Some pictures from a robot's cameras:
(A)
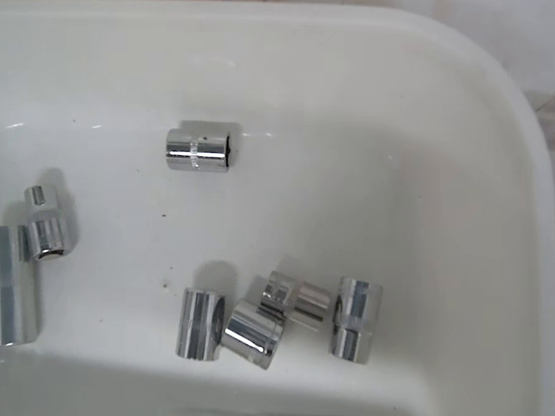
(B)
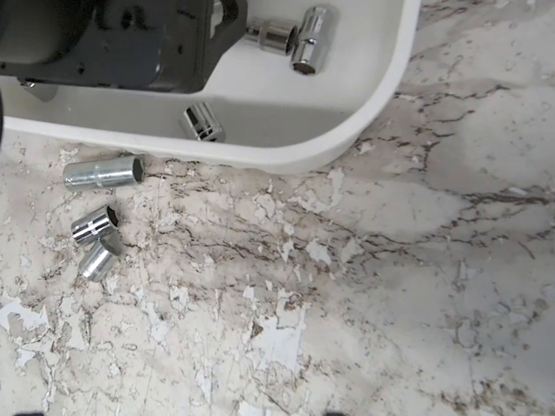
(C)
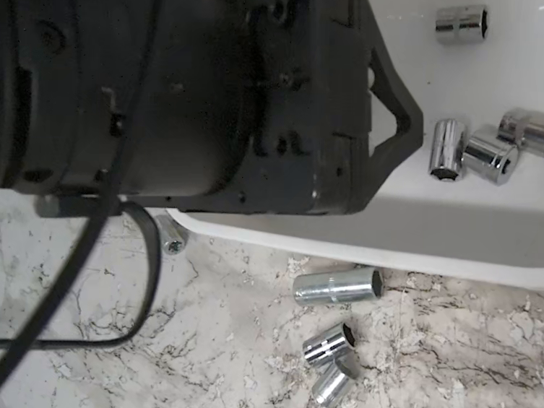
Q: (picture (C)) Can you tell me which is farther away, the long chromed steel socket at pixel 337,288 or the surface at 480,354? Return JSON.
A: {"estimate": "long chromed steel socket at pixel 337,288"}
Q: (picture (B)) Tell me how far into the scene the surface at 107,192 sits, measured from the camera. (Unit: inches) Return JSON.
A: {"estimate_in": 9.9}
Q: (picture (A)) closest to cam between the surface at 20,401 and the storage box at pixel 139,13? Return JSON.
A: {"estimate": "storage box at pixel 139,13"}
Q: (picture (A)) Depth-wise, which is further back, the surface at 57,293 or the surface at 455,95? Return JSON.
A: {"estimate": "surface at 57,293"}
